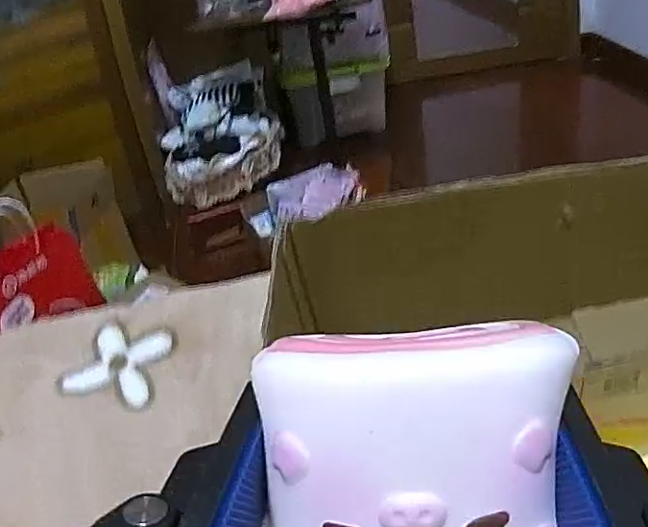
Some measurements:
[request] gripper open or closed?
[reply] It's open partway, with its jaws on either side of an object.
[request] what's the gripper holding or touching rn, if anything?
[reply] It's holding a white and pink block-shaped item with a pig-like snout on it.
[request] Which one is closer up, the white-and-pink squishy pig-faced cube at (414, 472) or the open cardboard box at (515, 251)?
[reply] the white-and-pink squishy pig-faced cube
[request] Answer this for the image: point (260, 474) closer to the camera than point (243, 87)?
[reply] yep
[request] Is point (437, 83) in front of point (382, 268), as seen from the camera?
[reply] nope
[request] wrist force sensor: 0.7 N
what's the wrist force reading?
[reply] 0.7 N
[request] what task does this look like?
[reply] moving a pig-faced item into or out of a cardboard box
